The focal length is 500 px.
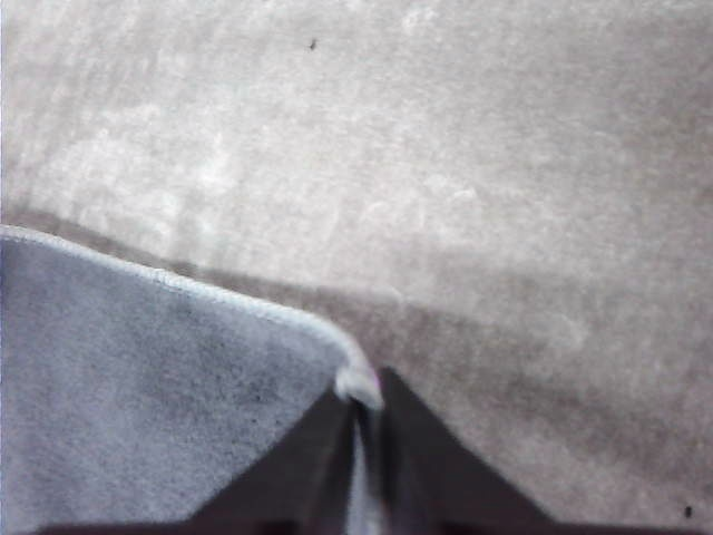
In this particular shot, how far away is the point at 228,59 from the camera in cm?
19.8

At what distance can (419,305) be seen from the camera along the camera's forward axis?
0.450 ft

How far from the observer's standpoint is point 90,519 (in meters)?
0.17

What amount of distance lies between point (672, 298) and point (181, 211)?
0.16m

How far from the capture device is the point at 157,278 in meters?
0.18

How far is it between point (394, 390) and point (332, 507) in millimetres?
30

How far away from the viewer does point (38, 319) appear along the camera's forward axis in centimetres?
21.0

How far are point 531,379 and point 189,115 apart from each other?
162mm

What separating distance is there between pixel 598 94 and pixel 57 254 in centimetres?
21.0

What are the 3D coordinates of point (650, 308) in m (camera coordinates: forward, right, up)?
(0.112, 0.063, -0.009)

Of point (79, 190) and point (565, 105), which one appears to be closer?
point (565, 105)

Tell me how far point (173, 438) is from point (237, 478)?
9.7 centimetres

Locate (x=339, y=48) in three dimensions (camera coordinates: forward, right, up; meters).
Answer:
(0.173, -0.009, 0.075)

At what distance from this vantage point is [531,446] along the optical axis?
4.58 inches

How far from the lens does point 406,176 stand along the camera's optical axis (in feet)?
0.49

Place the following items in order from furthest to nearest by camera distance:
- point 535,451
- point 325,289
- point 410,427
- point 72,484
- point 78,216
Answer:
point 78,216
point 72,484
point 325,289
point 535,451
point 410,427

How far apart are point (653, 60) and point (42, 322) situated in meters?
0.23

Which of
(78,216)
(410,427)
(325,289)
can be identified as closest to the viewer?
(410,427)

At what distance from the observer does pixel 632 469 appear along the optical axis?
10.7 centimetres

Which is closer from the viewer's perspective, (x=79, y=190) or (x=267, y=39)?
(x=267, y=39)

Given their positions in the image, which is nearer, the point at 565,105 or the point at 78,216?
the point at 565,105

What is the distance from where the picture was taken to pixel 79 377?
189 millimetres

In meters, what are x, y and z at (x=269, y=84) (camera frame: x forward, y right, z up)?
(0.185, -0.036, 0.067)
